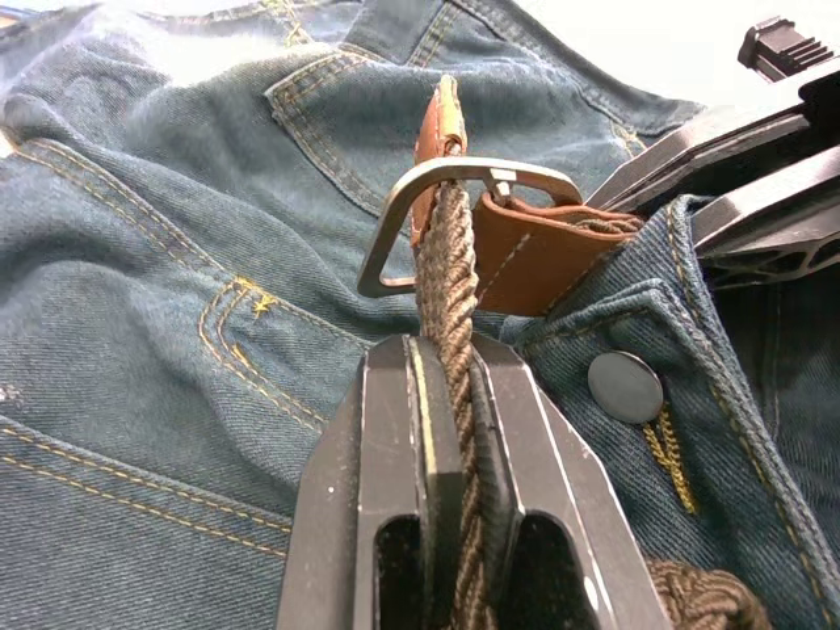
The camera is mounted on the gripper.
Q1. Determine the vector, in inches, from the camera's origin to the silver buckle, with components along x right, y down, z forward.
A1. (0.7, -1.0, 3.8)

Q2. Estimate the offset from the camera to the metal button in inches, expressed along x right, y down, z forward.
A2. (1.7, 0.6, 4.0)

